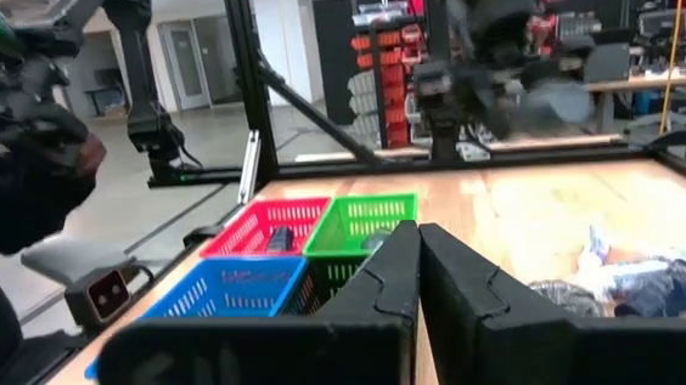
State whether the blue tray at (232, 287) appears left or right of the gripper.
left
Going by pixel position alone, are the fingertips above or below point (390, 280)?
Above
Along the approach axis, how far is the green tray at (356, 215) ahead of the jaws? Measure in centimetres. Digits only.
37.2
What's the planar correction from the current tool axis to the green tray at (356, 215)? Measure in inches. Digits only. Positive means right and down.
(-1.5, 7.4)
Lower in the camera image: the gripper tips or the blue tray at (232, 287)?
The blue tray at (232, 287)
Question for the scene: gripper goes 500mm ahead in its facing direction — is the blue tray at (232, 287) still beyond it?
No
